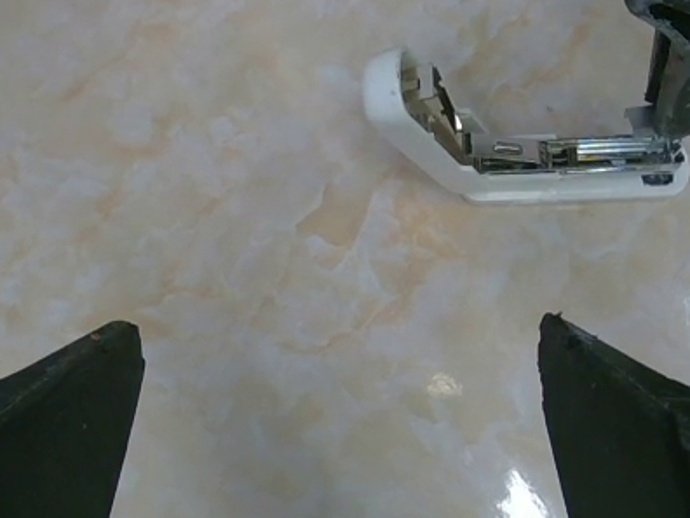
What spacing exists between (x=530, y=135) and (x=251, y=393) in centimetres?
18.7

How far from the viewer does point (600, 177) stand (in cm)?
31.9

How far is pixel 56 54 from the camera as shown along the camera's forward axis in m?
0.386

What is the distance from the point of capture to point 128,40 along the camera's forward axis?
0.382m

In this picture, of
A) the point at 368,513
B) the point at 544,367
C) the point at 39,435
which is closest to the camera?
the point at 39,435

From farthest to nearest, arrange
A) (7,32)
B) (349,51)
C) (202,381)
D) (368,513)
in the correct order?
(7,32) → (349,51) → (202,381) → (368,513)

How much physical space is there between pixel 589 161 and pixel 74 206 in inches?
10.37

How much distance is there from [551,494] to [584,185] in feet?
0.465

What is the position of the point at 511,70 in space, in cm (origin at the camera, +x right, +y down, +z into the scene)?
(8.5, -9.7, 34.9)

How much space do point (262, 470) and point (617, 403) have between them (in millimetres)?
243

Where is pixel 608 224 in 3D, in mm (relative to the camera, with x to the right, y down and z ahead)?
(126, -17, 326)

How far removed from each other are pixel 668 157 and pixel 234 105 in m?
0.217

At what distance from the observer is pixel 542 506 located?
0.992 ft

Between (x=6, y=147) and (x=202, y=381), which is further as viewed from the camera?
(x=6, y=147)

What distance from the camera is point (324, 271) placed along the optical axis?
338mm

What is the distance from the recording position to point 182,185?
1.173 ft

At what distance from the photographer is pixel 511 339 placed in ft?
1.049

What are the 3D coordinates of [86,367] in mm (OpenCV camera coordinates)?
(-45, 19, 117)

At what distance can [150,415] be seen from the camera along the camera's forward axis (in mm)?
333

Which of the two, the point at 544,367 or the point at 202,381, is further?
the point at 202,381

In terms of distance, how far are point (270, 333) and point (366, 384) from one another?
0.053 metres

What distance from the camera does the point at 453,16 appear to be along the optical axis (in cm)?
36.0
